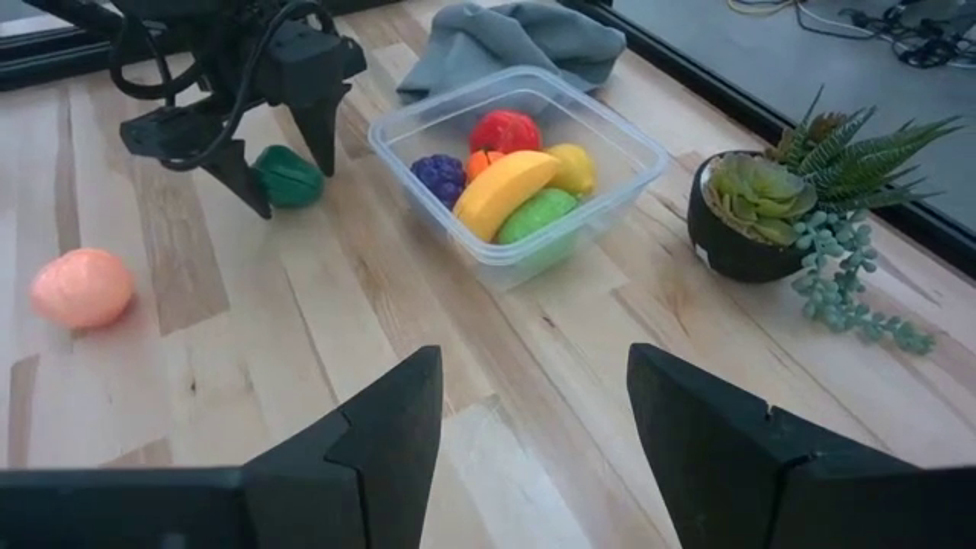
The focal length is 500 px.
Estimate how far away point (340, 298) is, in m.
0.355
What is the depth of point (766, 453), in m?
0.060
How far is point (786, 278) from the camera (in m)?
0.369
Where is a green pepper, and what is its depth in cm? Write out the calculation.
Pixel: (287, 176)
Edge pixels: (269, 202), (303, 157)
Apparent size = √((303 - 269)² + (202 - 157)²) = 56 px
Actual size ≈ 4.5 cm
Distance = focal length × actual size / apparent size = 500 × 4.5 / 56 = 40.2 cm
